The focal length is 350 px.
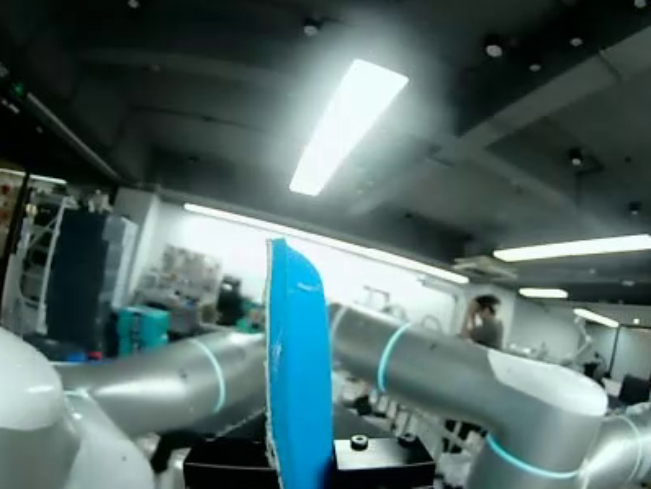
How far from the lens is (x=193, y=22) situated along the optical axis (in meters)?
2.231

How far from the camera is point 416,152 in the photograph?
3.048 meters

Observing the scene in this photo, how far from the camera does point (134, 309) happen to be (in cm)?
182.1

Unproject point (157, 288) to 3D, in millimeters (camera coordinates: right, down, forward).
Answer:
(-2311, 572, 4358)

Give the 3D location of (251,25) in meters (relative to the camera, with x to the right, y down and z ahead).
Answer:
(-0.536, -1.703, 2.230)

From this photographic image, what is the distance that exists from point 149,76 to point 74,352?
9.496 ft

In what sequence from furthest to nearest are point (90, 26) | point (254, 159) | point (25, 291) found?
point (254, 159)
point (25, 291)
point (90, 26)

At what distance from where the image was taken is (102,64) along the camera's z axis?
2.715m

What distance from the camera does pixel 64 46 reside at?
220.3 cm

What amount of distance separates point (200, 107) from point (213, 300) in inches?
96.98

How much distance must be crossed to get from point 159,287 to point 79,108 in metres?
2.633

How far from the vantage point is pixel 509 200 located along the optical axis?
350.3cm

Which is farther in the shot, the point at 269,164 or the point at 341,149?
the point at 269,164

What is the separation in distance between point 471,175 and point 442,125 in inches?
37.30

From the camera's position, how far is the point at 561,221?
3.422 meters

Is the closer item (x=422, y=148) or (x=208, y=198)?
(x=422, y=148)

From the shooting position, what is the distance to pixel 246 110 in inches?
131.67
